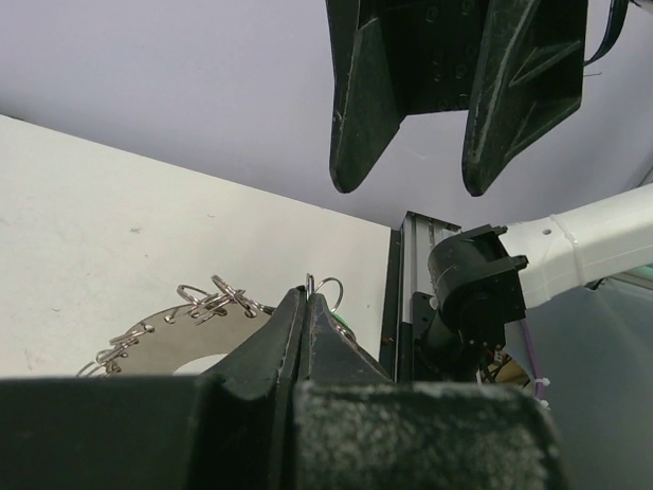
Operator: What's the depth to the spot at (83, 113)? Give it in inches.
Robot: 27.1 inches
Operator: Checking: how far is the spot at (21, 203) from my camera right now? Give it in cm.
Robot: 49.4 centimeters
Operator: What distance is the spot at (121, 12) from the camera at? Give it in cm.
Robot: 59.3 centimeters
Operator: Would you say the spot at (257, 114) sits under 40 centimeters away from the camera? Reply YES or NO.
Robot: NO
